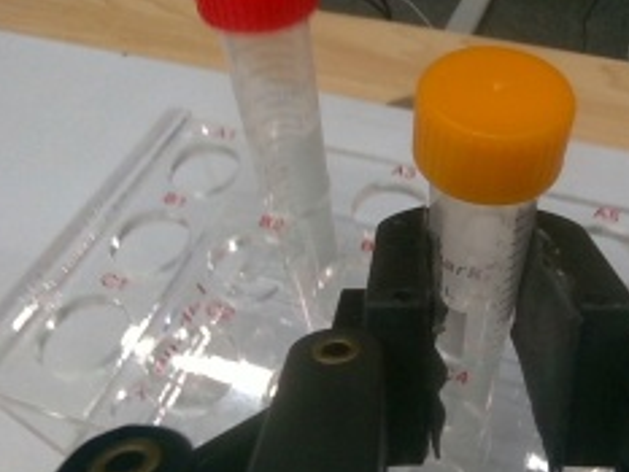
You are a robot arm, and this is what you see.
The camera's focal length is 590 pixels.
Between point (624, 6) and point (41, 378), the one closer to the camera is point (41, 378).
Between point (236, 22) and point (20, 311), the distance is 7.3 cm.
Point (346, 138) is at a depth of 25.7 cm.
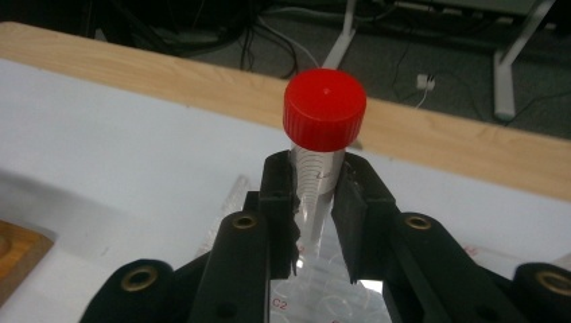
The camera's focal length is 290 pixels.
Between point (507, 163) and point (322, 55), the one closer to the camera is point (507, 163).
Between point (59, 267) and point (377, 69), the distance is 141.8 cm.
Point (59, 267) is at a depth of 19.6 cm.
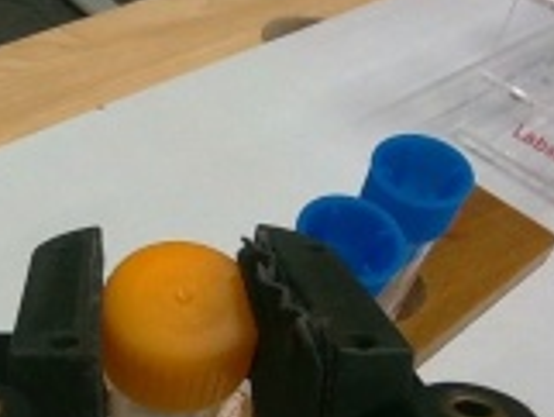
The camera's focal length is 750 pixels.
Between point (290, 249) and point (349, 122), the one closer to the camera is point (290, 249).
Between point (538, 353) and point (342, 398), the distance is 21.7 cm.
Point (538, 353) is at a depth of 27.4 cm.
